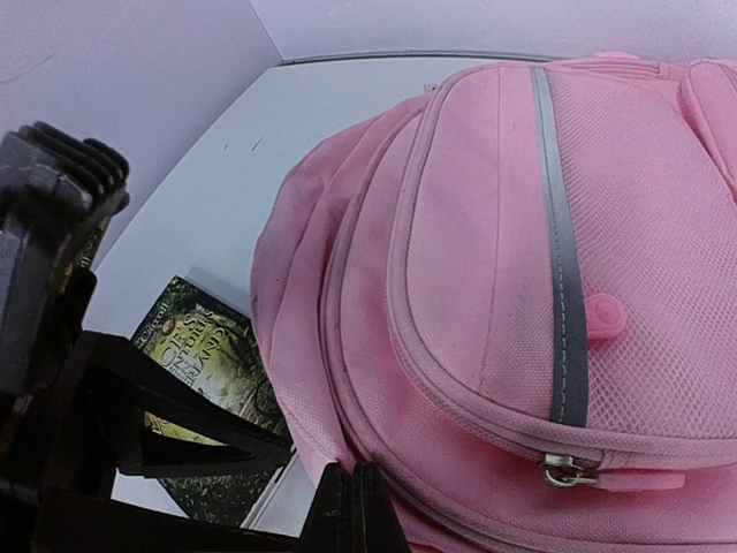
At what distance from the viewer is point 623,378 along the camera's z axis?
8.8 centimetres

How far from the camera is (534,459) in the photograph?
0.085 metres

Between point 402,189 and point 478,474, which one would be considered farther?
point 402,189

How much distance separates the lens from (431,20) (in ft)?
1.455

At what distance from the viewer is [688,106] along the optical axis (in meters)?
0.163

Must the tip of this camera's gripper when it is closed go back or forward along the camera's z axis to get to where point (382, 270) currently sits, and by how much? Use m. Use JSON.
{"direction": "forward", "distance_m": 0.035}

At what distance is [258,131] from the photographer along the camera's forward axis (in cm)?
49.0

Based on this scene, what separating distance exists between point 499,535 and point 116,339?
5.25 inches

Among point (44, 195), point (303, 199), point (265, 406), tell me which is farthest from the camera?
point (265, 406)

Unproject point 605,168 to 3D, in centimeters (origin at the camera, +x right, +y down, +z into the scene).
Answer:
(10.3, -4.6, 14.1)

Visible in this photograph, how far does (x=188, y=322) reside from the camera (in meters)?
0.324

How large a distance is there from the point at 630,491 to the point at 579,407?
0.093ft

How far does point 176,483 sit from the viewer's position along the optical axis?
0.243m

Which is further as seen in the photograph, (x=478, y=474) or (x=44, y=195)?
(x=478, y=474)

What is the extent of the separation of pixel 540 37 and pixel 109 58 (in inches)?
22.22

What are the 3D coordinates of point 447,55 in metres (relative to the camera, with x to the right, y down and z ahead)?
(0.117, -0.298, 0.470)

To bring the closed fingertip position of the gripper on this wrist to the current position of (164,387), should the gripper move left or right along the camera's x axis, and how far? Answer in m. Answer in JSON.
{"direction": "left", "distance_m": 0.068}

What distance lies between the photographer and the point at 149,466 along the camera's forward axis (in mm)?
133

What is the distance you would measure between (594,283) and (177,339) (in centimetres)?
31.6

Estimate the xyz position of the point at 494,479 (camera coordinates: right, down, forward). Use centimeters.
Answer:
(3.4, 5.1, 8.8)

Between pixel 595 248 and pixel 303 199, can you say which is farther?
pixel 303 199

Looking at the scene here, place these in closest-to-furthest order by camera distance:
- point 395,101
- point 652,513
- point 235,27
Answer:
point 652,513 → point 395,101 → point 235,27

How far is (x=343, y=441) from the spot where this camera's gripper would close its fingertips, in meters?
0.011

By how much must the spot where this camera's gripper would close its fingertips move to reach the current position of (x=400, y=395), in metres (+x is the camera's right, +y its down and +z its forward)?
(0.009, -0.019, 0.011)

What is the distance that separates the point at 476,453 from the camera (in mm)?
92

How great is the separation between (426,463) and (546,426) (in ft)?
0.104

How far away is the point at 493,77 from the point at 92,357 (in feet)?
0.745
